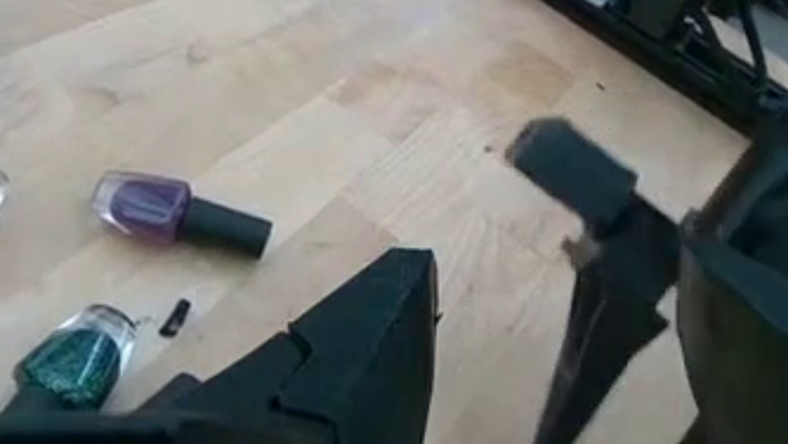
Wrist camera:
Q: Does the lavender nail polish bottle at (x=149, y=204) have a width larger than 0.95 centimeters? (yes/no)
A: yes
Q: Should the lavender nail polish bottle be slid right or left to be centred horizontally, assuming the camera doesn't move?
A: right
